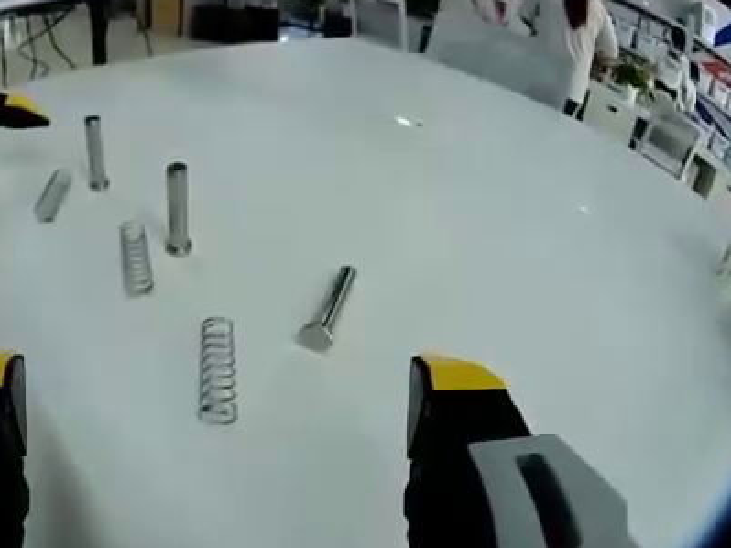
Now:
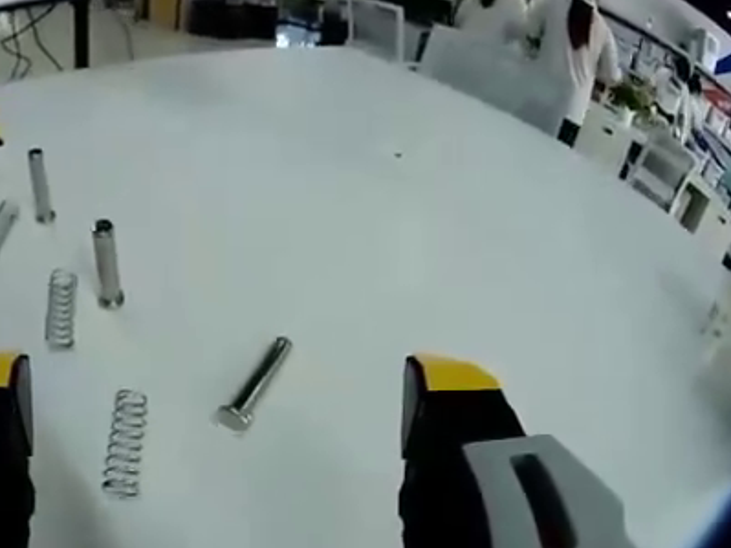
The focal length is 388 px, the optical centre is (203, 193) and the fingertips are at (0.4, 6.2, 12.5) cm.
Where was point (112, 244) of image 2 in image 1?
[185, 186]
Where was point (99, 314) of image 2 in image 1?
[170, 260]
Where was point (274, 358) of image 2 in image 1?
[343, 282]
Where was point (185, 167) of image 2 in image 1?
[225, 138]
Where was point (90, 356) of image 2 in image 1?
[168, 296]
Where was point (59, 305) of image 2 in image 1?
[132, 254]
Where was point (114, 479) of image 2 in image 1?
[212, 402]
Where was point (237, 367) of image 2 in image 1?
[309, 295]
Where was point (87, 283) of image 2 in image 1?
[154, 233]
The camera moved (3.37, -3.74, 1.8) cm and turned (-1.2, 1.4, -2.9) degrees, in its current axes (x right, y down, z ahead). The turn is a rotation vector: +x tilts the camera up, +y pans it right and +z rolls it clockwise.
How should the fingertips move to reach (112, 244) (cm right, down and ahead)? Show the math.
Same point in image 1: (185, 186)
Lens distortion: small
With the camera's turn undone = (185, 186) rotated by (1.2, -1.4, 2.9) degrees = (176, 177)
Parallax in y = 177 - 244 = -67 px
Pixels from centre = 177 - 193 = -16 px
Depth = (focal length · move down - pixels from centre · move ahead) / parallax = (388 · (-3.74) - (-16) · 1.8) / (-67) = (-1451.12 - (-28.8)) / (-67) = -1422.32 / (-67) = 21.2 cm
Right of the camera ≈ -5.1 cm
Down from the camera ≈ 2.9 cm
From the fingertips = (right, down, depth) - fingertips = (-5.1, 2.9, 21.2) - (0.4, 6.2, 12.5) = (-5.5, -3.3, 8.7) cm
Would the fingertips close on that exact spot? no
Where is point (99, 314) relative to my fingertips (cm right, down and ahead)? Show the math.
Same point in image 1: (170, 260)
Lens distortion: too large to triangulate
Depth by eye ≈ 21.7 cm
Right of the camera ≈ -6.1 cm
Down from the camera ≈ 7.2 cm
From the fingertips = (right, down, depth) - fingertips = (-6.1, 7.2, 21.7) - (0.4, 6.2, 12.5) = (-6.5, 1.0, 9.2) cm
Would the fingertips close on that exact spot? no
